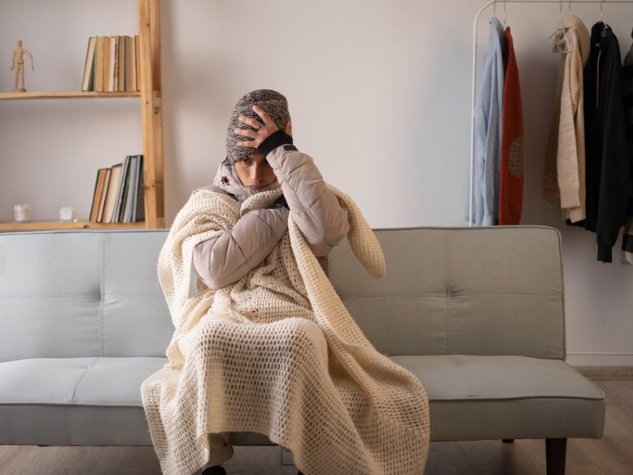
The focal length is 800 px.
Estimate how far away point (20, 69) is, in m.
3.252
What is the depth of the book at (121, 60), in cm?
315.4
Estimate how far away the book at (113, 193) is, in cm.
322.1
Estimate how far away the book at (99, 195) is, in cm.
322.1
